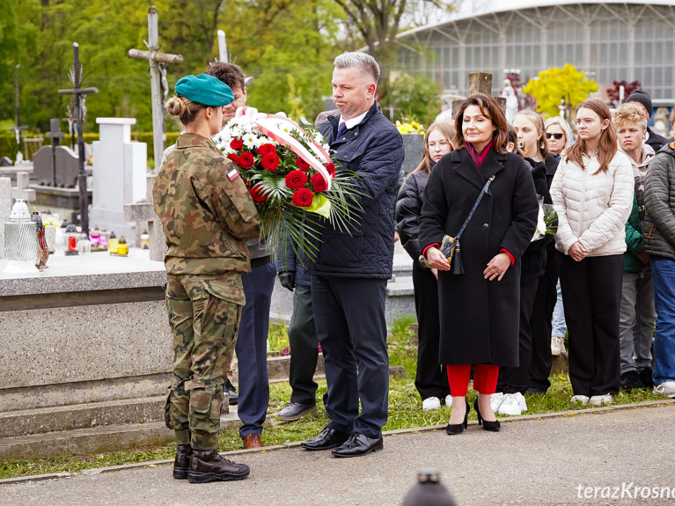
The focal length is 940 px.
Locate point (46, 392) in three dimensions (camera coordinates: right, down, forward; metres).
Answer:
(-1.70, 0.82, 5.47)

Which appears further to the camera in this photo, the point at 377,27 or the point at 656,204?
the point at 377,27

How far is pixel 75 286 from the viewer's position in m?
5.43

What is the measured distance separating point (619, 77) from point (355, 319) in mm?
74579

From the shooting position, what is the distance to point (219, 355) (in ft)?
15.3

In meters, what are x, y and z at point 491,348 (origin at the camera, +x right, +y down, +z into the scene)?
(0.90, 0.55, 5.50)

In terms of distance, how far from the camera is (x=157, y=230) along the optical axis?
24.0 feet

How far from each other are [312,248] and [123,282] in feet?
3.92

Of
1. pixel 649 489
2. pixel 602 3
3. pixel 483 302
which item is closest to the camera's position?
pixel 649 489

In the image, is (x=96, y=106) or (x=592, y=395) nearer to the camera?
(x=592, y=395)

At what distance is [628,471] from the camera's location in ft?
16.0

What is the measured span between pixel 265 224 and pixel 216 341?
686 millimetres

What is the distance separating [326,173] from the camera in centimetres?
475

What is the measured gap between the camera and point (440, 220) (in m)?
5.65

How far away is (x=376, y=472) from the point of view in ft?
15.9

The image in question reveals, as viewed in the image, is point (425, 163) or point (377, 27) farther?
point (377, 27)

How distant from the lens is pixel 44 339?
5.43 meters

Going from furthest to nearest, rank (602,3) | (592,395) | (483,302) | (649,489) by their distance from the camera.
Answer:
1. (602,3)
2. (592,395)
3. (483,302)
4. (649,489)

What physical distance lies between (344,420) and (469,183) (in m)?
1.56

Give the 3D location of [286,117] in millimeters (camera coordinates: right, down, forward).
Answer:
(-277, -735, 5104)

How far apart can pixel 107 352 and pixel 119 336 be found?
114 mm

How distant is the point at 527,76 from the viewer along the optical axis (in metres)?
74.8

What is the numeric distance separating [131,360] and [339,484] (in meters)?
1.70
